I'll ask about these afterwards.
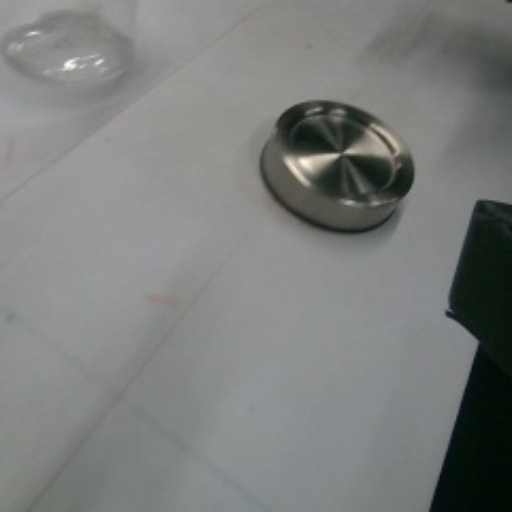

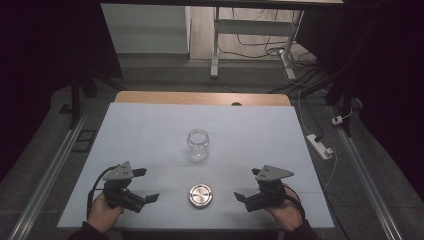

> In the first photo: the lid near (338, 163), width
67 mm
